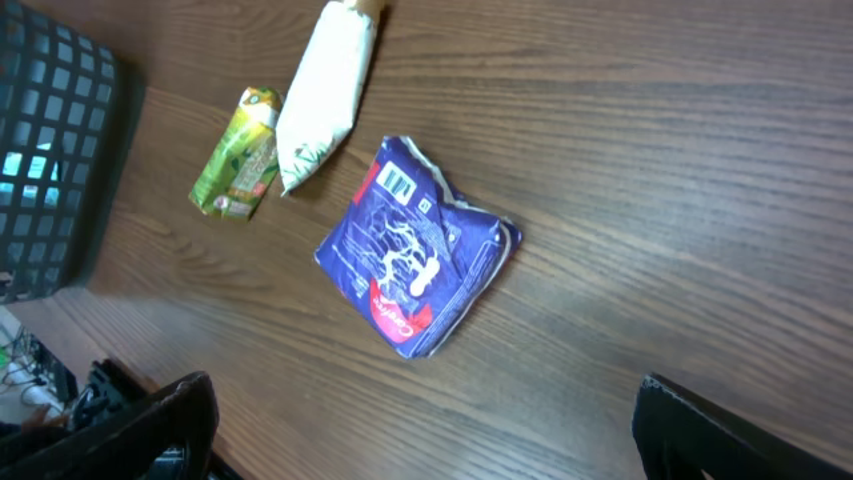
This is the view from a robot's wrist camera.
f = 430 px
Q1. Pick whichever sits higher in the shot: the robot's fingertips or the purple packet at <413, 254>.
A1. the purple packet at <413, 254>

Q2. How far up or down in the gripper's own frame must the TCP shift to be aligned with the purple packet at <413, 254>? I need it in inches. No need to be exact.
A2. down 3

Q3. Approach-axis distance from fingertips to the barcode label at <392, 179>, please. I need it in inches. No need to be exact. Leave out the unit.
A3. 10

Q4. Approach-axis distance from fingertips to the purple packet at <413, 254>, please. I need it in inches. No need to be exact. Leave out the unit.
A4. 8

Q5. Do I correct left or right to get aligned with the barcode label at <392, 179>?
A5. left

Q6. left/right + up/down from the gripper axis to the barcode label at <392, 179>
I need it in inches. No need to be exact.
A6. left 1, down 1

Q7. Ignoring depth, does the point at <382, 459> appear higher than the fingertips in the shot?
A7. no

